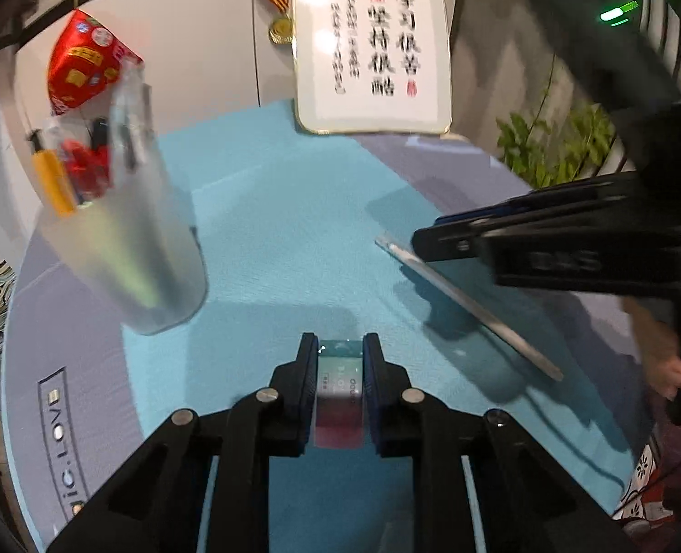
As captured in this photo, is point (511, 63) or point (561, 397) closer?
point (561, 397)

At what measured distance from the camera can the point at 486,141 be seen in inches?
27.52

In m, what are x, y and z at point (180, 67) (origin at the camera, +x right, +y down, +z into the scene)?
(-0.314, -0.405, 0.363)

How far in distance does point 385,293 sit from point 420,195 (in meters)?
0.109

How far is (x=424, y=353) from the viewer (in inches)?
5.67

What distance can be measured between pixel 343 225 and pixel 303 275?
2.05 inches

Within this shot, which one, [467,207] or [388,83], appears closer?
[467,207]

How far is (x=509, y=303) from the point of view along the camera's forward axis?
16.4cm

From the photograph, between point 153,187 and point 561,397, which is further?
point 561,397

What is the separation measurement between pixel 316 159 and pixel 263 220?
0.316ft

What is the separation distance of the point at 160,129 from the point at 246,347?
1.850 ft

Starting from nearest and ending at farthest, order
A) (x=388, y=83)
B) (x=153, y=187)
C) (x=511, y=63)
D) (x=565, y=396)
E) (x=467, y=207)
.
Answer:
(x=153, y=187)
(x=565, y=396)
(x=467, y=207)
(x=388, y=83)
(x=511, y=63)

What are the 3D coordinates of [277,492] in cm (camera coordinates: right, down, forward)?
(-2.9, 9.8, 9.8)

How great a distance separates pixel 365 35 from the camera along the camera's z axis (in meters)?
0.231

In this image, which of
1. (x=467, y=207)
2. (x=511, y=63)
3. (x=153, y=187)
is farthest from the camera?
(x=511, y=63)

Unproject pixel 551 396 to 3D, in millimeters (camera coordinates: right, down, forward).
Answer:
(128, 74, 123)

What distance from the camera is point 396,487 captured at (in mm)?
100

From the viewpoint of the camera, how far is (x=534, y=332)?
0.493 feet

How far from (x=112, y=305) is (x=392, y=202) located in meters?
0.209

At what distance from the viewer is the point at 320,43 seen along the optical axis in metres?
0.230

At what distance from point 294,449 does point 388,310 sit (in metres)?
0.106

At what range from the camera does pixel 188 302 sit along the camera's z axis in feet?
0.464

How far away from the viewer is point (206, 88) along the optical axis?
0.431 meters
